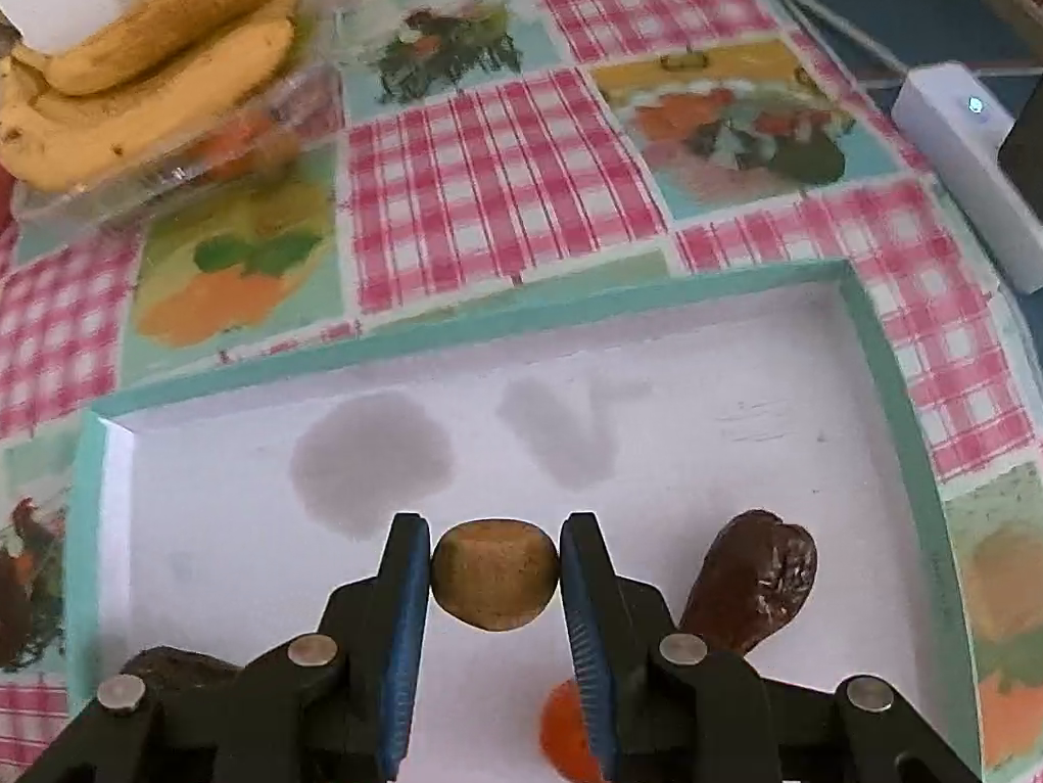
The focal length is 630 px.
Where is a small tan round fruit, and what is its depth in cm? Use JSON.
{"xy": [492, 565], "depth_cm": 11.3}
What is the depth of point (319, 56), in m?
0.241
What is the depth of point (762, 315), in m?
0.207
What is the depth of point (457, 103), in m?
0.292
